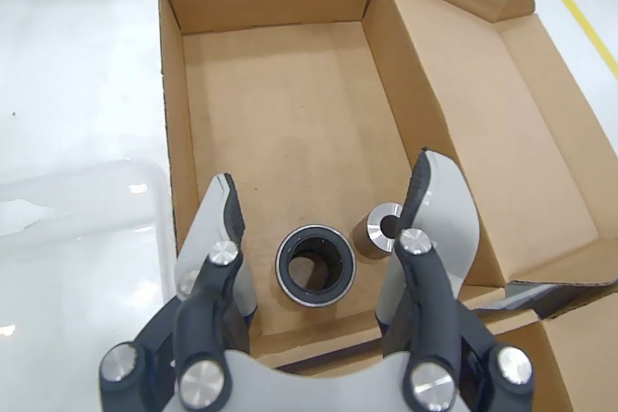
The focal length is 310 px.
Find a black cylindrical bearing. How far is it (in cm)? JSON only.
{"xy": [320, 243], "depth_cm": 21.7}
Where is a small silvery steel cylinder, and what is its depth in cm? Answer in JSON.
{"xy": [374, 234], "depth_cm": 22.8}
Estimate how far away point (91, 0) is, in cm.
32.8
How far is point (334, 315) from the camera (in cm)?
25.1
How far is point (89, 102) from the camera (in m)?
0.288
